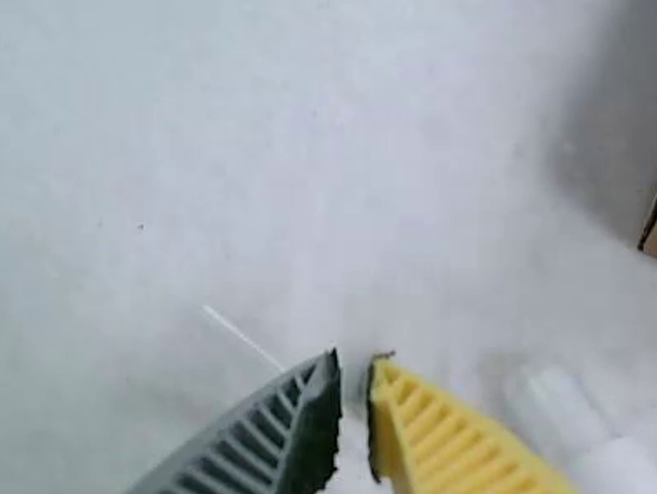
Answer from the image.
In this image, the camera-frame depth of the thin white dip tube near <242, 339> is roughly 0.219 m.
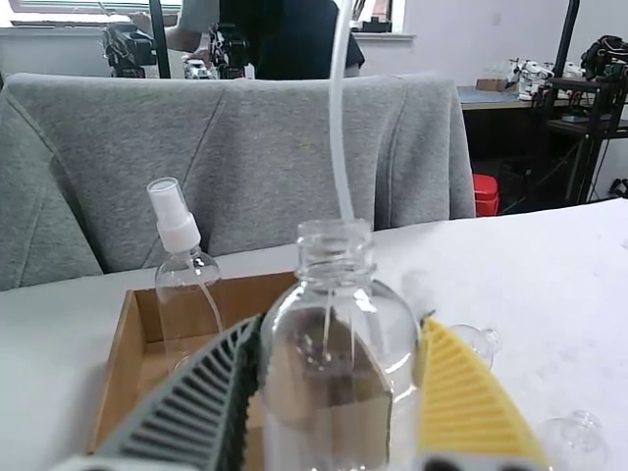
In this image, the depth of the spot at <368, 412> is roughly 0.104 m.
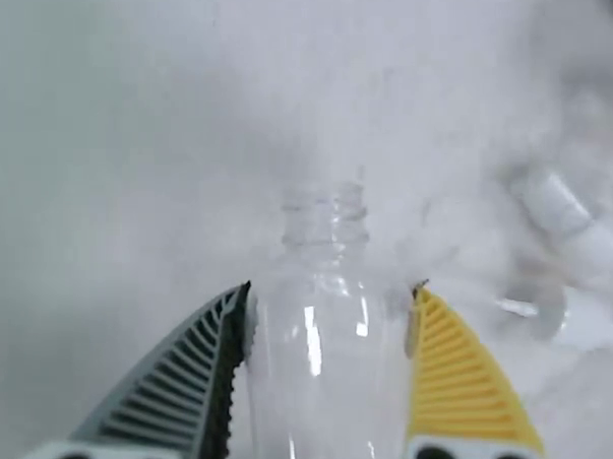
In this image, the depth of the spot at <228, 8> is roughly 0.173 m.
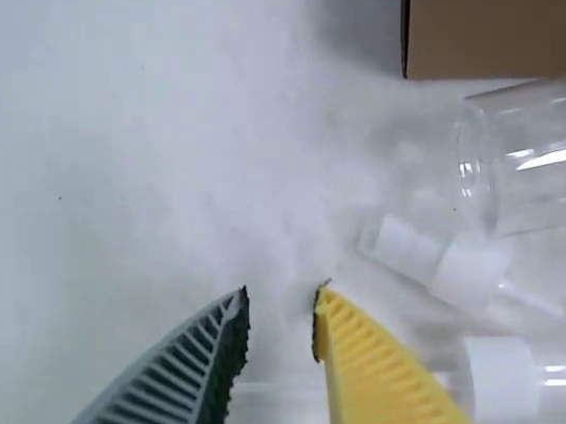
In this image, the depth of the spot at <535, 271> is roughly 0.150 m.
